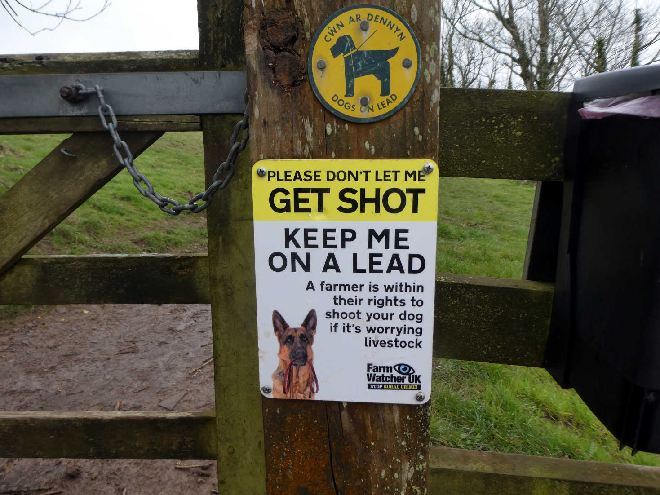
<question>Quick one: is the rectangular warning sign at (x=345, y=278) under 0.5 m wide?</question>
<answer>yes</answer>
<question>Give me a length estimate for the knot in wood. Answer in meters. Use a full sentence.</question>
<answer>Along its longest axis, the knot in wood measures 0.086 m.</answer>
<question>What's the depth to the rectangular warning sign at (x=345, y=278)? Answer in meters. Use a full sentence.</question>
<answer>The rectangular warning sign at (x=345, y=278) sits 0.709 m from the camera.</answer>
